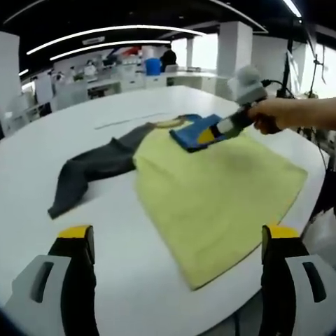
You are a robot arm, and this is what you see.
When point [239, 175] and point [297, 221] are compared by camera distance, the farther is point [239, 175].
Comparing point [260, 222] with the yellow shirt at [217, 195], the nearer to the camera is point [260, 222].
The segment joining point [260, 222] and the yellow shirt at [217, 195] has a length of 8.7 centimetres.
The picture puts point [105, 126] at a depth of 47.1 centimetres.
